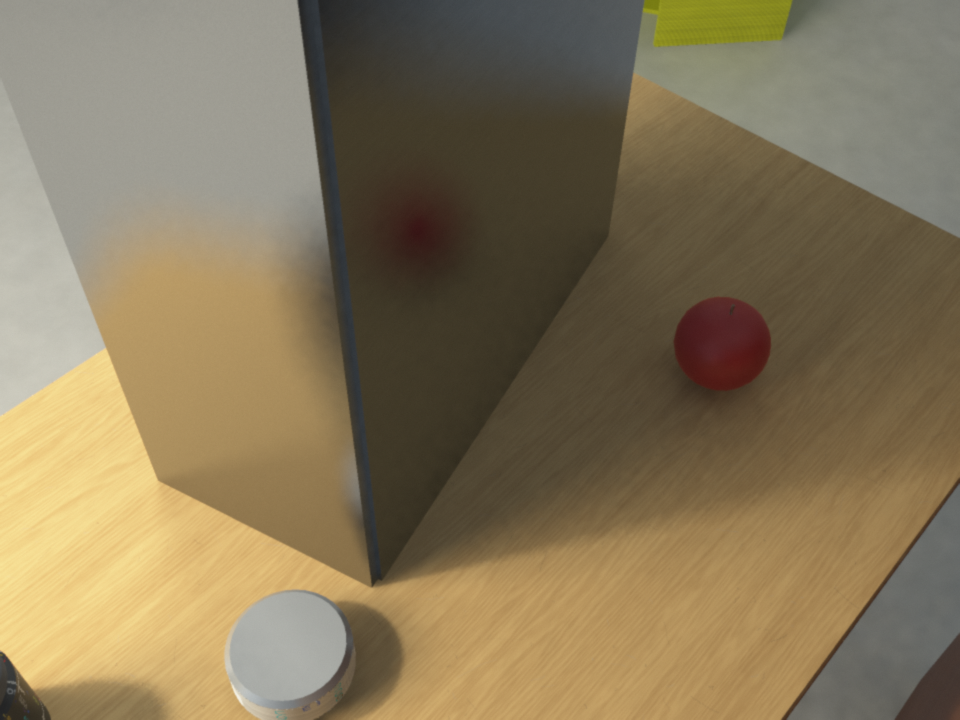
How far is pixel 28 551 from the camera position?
77.4cm

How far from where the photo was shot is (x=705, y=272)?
3.204ft

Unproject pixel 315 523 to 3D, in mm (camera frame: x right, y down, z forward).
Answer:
(-115, 114, 729)

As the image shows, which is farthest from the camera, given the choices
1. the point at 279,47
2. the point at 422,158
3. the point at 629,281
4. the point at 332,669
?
the point at 629,281

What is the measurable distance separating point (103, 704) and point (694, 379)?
19.98 inches

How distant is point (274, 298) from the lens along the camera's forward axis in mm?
554

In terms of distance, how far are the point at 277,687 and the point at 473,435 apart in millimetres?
256

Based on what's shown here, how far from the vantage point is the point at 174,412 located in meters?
0.714

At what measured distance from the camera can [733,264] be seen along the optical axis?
98.4 centimetres

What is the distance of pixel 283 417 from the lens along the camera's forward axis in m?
0.642

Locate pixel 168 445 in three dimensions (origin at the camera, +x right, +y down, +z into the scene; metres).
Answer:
(-0.226, 0.062, 0.758)

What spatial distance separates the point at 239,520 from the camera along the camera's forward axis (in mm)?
792

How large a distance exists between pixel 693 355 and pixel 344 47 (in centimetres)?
48.6

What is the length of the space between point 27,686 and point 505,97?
46.9cm

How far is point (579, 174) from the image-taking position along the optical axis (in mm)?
834

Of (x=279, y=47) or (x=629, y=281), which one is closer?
(x=279, y=47)

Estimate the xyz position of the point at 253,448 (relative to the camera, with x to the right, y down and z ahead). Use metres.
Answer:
(-0.150, 0.059, 0.693)

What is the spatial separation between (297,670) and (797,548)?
1.243 feet

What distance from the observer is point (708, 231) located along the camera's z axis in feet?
3.324

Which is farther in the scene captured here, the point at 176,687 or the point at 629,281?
the point at 629,281

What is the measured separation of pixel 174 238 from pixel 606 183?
0.464 meters

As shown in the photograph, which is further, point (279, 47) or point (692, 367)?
point (692, 367)

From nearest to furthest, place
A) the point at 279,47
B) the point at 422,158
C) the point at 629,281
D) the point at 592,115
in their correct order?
1. the point at 279,47
2. the point at 422,158
3. the point at 592,115
4. the point at 629,281
